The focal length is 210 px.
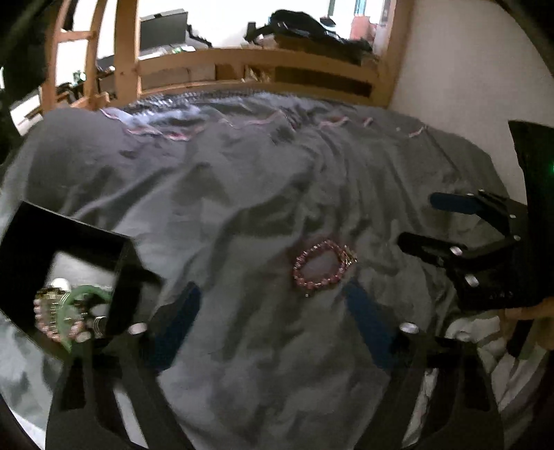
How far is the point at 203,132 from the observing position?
32.4 centimetres

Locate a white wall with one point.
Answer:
(467, 69)

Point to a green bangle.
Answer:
(82, 294)

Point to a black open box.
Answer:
(69, 256)

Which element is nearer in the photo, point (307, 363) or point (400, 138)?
point (307, 363)

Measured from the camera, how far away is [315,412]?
0.124 meters

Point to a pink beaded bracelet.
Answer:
(321, 268)

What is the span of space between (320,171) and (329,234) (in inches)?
4.37

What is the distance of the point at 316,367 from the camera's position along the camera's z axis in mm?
152

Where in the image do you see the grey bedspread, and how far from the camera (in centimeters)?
(242, 207), 21.4 centimeters

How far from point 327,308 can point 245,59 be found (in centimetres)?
80.4

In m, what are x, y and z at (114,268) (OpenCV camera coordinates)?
(-0.166, 0.040, 0.173)

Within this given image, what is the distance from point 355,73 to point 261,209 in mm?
879

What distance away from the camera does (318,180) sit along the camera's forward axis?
0.965 feet

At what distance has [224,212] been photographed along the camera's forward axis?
0.221 meters

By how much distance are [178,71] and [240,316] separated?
203.2 centimetres

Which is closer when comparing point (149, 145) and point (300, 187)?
point (300, 187)

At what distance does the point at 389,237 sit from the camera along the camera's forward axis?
26.8 centimetres

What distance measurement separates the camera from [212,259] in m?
0.185

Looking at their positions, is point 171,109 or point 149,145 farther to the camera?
point 171,109

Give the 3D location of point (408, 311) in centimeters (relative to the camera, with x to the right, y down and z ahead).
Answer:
(14.6, 8.9, 18.9)

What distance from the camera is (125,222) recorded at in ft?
0.650
